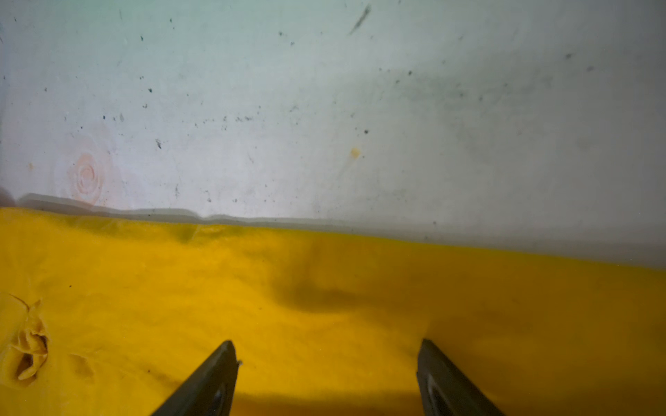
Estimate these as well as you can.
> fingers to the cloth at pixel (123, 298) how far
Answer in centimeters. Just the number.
15.9
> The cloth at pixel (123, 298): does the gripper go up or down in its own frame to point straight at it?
down
